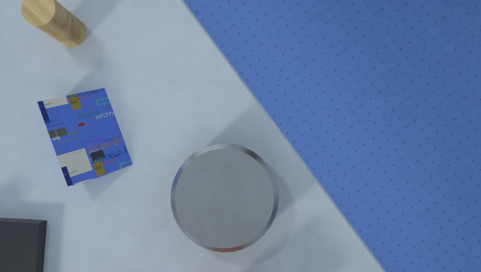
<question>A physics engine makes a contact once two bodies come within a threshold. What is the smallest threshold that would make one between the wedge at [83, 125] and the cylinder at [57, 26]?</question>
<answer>4.3 cm</answer>
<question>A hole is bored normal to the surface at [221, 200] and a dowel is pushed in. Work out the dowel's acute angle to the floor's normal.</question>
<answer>0 degrees</answer>
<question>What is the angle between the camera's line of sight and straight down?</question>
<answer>3 degrees</answer>
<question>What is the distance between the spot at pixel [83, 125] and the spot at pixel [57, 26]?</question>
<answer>8.0 cm</answer>
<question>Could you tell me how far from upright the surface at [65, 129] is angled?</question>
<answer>56 degrees</answer>
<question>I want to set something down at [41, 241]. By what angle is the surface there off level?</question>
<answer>89 degrees</answer>
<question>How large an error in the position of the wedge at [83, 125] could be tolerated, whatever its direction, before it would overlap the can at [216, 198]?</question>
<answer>4.2 cm</answer>
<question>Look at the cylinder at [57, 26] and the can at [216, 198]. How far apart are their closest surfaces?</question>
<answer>14.0 cm</answer>
